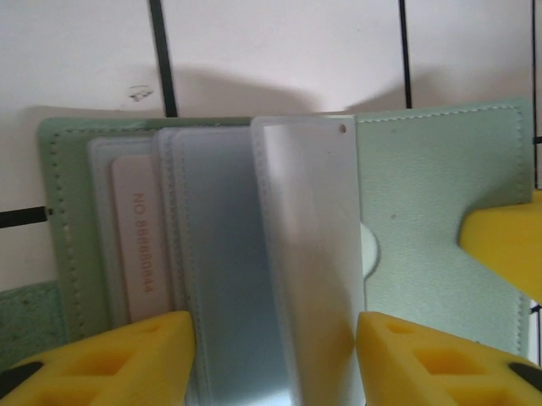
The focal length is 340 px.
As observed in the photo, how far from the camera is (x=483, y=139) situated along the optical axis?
12.4cm

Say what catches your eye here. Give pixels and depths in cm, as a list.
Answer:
- holder (440,194): 12.6 cm
- pale card (135,245): 9.2 cm

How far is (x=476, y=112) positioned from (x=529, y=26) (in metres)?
0.10

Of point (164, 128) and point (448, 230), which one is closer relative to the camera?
point (164, 128)

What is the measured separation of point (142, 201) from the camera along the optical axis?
9.2 cm

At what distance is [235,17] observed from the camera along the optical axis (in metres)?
0.10

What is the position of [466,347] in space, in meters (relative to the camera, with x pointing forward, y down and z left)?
(0.070, 0.030, -0.042)

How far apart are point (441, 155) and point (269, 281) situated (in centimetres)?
7.9

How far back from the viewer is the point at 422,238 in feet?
0.42

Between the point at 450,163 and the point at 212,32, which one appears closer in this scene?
the point at 212,32

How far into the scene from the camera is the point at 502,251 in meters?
0.11

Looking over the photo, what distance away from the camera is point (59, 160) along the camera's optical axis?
0.277 feet

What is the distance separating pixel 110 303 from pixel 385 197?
9.7 cm

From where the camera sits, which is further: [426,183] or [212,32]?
[426,183]

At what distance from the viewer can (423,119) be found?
0.12 meters

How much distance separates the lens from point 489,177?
0.13 m

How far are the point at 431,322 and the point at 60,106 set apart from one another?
14.7 cm

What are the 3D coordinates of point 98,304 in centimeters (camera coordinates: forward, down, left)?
(9.0, 2.7, 4.6)
